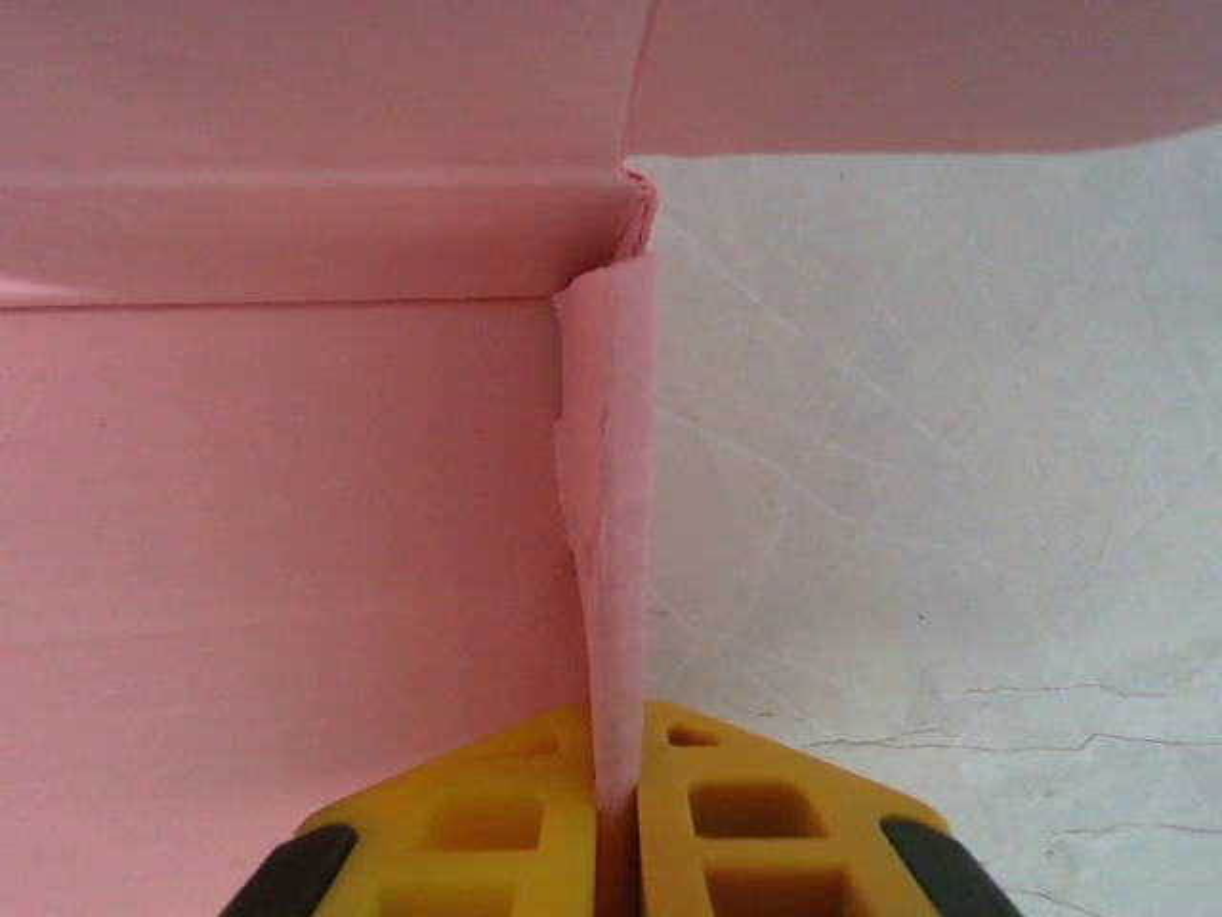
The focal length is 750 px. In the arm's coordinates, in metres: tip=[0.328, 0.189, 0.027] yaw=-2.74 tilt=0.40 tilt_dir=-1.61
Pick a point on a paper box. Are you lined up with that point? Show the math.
Paper box: at (325, 482)
Spot straight below the gripper: (592, 689)
Gap right in the image: about -0.036 m
Gap up in the image: about 0.032 m
Image right, in the arm's axes = (cos(yaw), sin(yaw)) = (cos(-2.74), sin(-2.74)) = (-0.920, -0.391)
Image up, in the arm's axes = (-sin(yaw), cos(yaw)) = (0.391, -0.920)
Move = gap right * image right + gap up * image up = -0.036 * (-0.920, -0.391) + 0.032 * (0.391, -0.920) = (0.046, -0.015) m
Goal = tip + move = (0.328, 0.189) + (0.046, -0.015) = (0.374, 0.174) m
Distance to move = sqrt(0.046^2 + (-0.015)^2) = 0.048 m
Lined up (within 0.02 m)? 0.048 >= 0.02, so no
